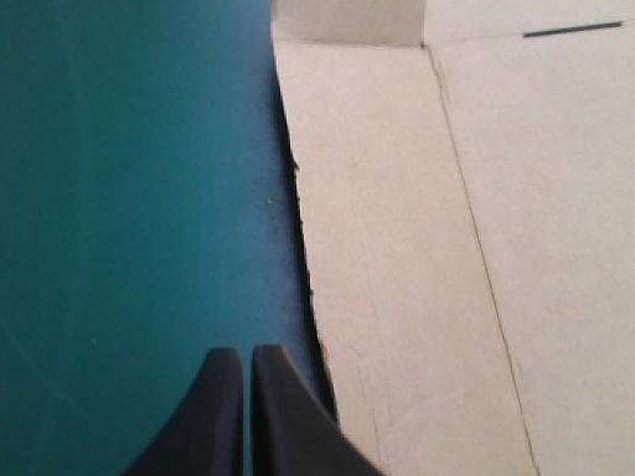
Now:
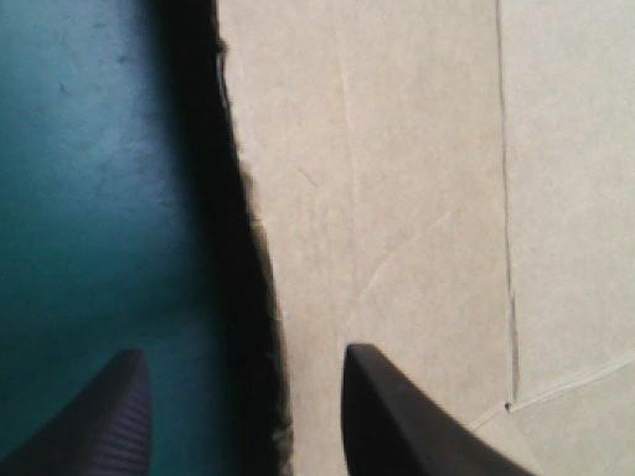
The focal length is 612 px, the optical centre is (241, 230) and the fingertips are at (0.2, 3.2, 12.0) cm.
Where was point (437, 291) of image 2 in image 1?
[458, 441]
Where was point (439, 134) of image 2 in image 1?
[447, 345]
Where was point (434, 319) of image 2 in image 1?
[458, 459]
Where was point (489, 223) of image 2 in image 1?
[500, 405]
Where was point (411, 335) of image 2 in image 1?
[438, 463]
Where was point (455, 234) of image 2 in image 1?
[469, 407]
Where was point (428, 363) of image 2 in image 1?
out of view
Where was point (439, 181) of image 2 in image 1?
[450, 372]
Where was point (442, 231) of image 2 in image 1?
[456, 401]
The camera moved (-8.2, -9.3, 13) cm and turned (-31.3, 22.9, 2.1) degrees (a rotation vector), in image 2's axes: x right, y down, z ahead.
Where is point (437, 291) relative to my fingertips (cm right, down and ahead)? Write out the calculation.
Same point in image 1: (458, 441)
Lens distortion: small
With the camera's turn undone = (458, 441) rotated by (31.3, -22.9, -2.1) degrees = (198, 87)
Parallax in x = 198 - 437 = -239 px
Pixels from centre = 198 - 241 = -43 px
Depth = (focal length × move right - pixels from centre × move ahead) / parallax = (612 × (-8.2) - (-43) × 13) / (-239) = (-5018.4 - (-559)) / (-239) = -4459.4 / (-239) = 18.7 cm
Right of the camera = (x - centre x) × depth / focal length = (437 - 241) × 18.7 / 612 = 6.0 cm
Down from the camera = (y - centre y) × depth / focal length = (291 - 230) × 18.7 / 612 = 1.9 cm
Offset = (right, down, depth) - fingertips = (6.0, 1.9, 18.7) - (0.2, 3.2, 12.0) = (5.8, -1.3, 6.7) cm
Between the fingers? no
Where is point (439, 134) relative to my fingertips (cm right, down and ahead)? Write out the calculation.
Same point in image 1: (447, 345)
Lens distortion: small
With the camera's turn undone = (447, 345) rotated by (31.3, -22.9, -2.1) degrees = (191, -6)
Parallax in x = 191 - 439 = -248 px
Pixels from centre = 191 - 241 = -50 px
Depth = (focal length × move right - pixels from centre × move ahead) / parallax = (612 × (-8.2) - (-50) × 13) / (-248) = (-5018.4 - (-650)) / (-248) = -4368.4 / (-248) = 17.6 cm
Right of the camera = (x - centre x) × depth / focal length = (439 - 241) × 17.6 / 612 = 5.7 cm
Down from the camera = (y - centre y) × depth / focal length = (134 - 230) × 17.6 / 612 = -2.8 cm
Offset = (right, down, depth) - fingertips = (5.7, -2.8, 17.6) - (0.2, 3.2, 12.0) = (5.5, -6.0, 5.6) cm
Between the fingers? no
